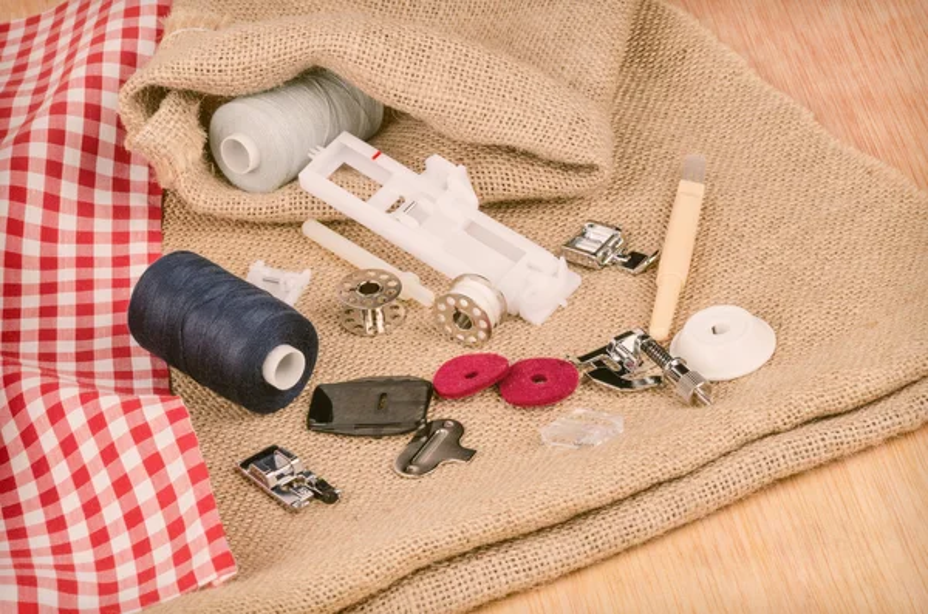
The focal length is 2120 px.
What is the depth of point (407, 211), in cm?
71.2
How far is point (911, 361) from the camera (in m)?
0.626
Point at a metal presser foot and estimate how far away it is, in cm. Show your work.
Location: (634, 362)
Opposite edges: (569, 358), (710, 385)
Span in pixels = sqrt((710 - 569)**2 + (385 - 358)**2) = 144 px
Physical span ~ 4.4 cm
Depth = focal length * physical span / span in pixels = 2120 * 4.4 / 144 = 64.8 cm
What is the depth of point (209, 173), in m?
0.729
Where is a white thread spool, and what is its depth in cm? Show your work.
Location: (286, 129)
Opposite edges: (214, 158), (368, 96)
Span in pixels = sqrt((368 - 214)**2 + (158 - 96)**2) = 166 px
Physical span ~ 5.7 cm
Depth = focal length * physical span / span in pixels = 2120 * 5.7 / 166 = 72.8 cm
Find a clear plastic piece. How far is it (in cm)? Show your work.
Location: (582, 429)
Opposite edges: (542, 435), (624, 422)
Span in pixels = sqrt((624 - 542)**2 + (435 - 422)**2) = 83 px
Physical span ~ 2.5 cm
Depth = focal length * physical span / span in pixels = 2120 * 2.5 / 83 = 63.9 cm
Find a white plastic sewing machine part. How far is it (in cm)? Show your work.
Location: (443, 226)
Opposite edges: (319, 152), (566, 297)
Span in pixels = sqrt((566 - 319)**2 + (297 - 152)**2) = 286 px
Physical span ~ 9.5 cm
Depth = focal length * physical span / span in pixels = 2120 * 9.5 / 286 = 70.4 cm
